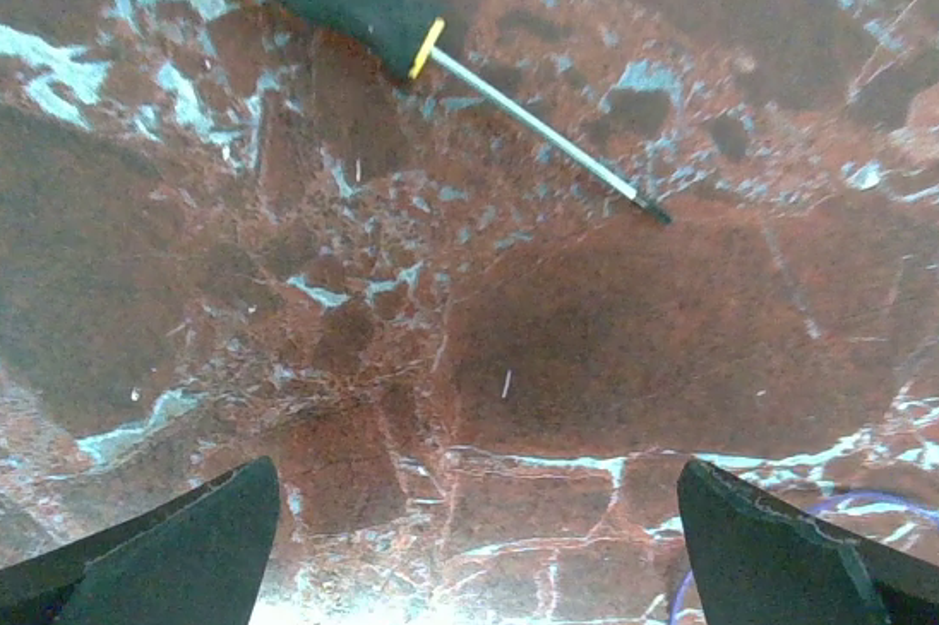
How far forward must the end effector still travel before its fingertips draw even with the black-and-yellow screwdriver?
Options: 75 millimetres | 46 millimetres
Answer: 75 millimetres
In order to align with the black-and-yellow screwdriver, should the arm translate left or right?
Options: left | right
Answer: left
